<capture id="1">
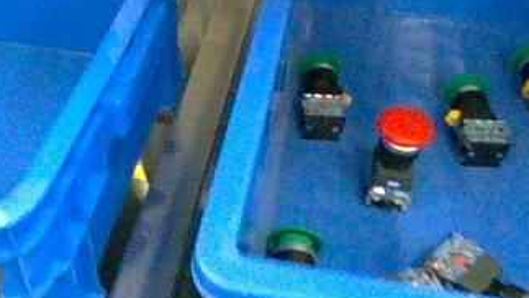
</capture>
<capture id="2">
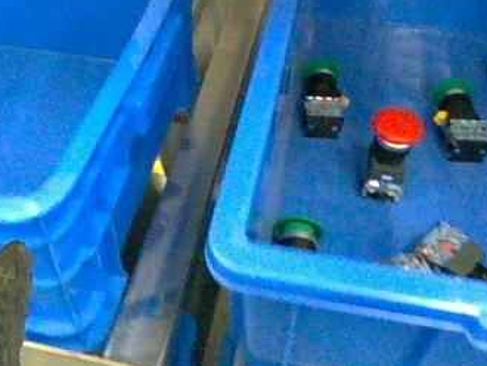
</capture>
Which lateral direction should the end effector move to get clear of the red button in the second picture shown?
left
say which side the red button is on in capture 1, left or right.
right
